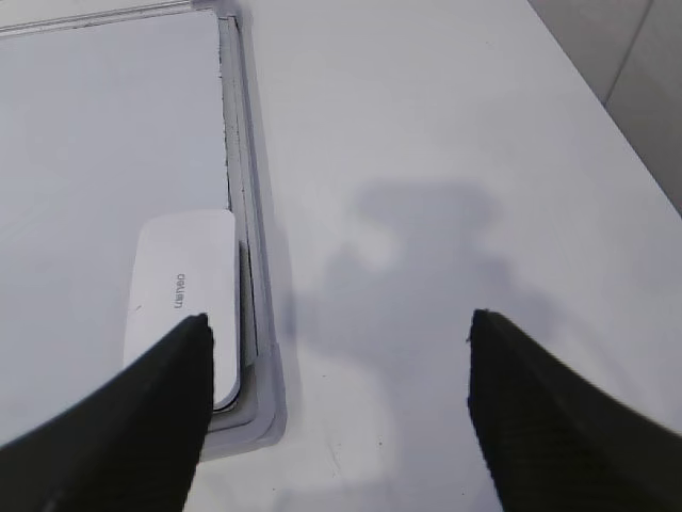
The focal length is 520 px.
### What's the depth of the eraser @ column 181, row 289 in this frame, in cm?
30.6 cm.

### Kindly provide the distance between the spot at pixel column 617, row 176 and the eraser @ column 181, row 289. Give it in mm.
321 mm.

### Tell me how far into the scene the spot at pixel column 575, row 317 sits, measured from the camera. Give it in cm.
33.0 cm.

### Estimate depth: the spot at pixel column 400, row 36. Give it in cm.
50.7 cm.

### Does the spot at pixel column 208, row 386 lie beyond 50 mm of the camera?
Yes.

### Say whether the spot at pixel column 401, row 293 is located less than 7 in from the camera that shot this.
No.

